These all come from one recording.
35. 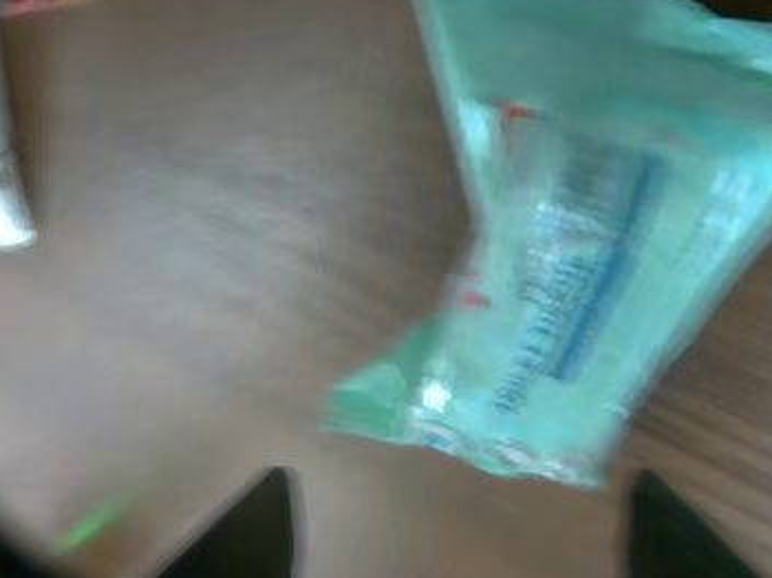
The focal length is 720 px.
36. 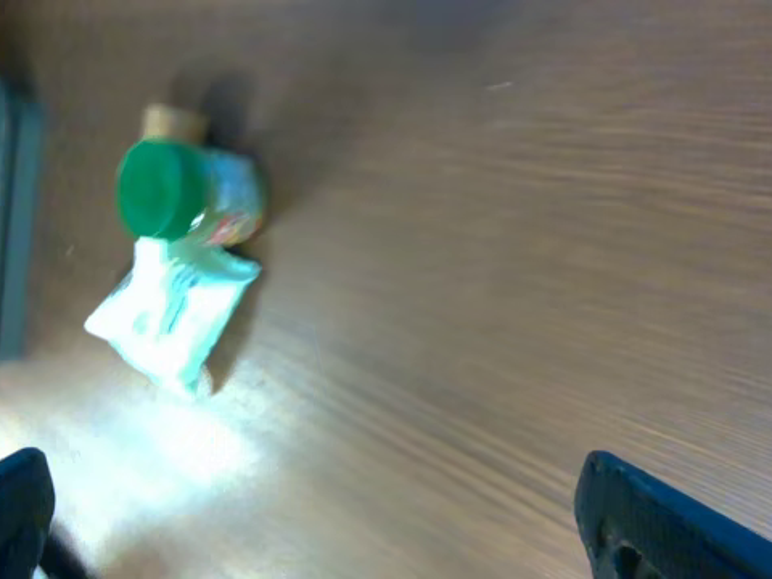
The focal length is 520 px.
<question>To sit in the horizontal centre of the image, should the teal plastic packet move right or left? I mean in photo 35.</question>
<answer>left</answer>
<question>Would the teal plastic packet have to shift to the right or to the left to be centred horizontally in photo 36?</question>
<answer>right</answer>
